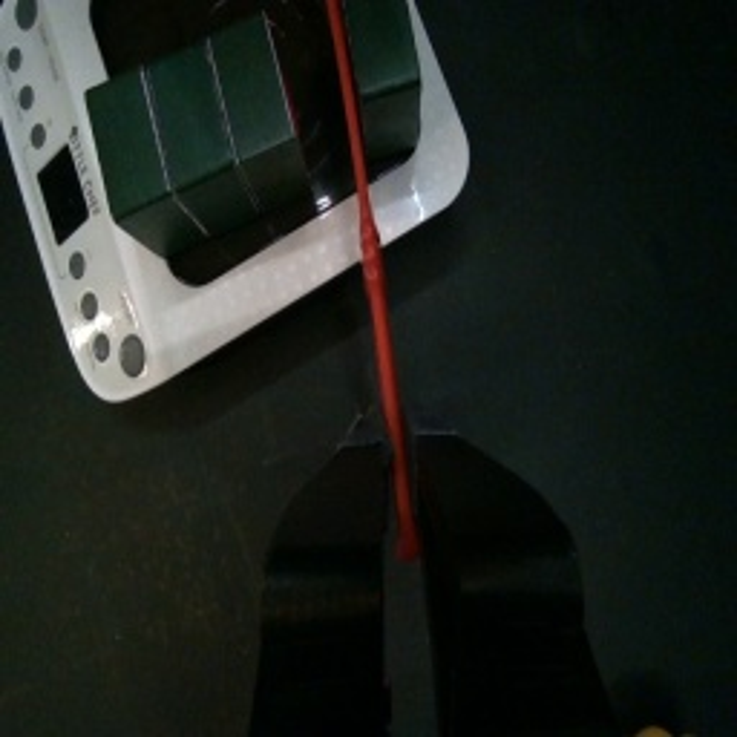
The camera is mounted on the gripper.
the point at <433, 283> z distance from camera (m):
0.216
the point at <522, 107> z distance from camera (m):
0.221
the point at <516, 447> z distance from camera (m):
0.205
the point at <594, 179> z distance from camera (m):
0.215
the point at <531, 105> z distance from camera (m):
0.221
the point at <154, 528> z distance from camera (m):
0.214
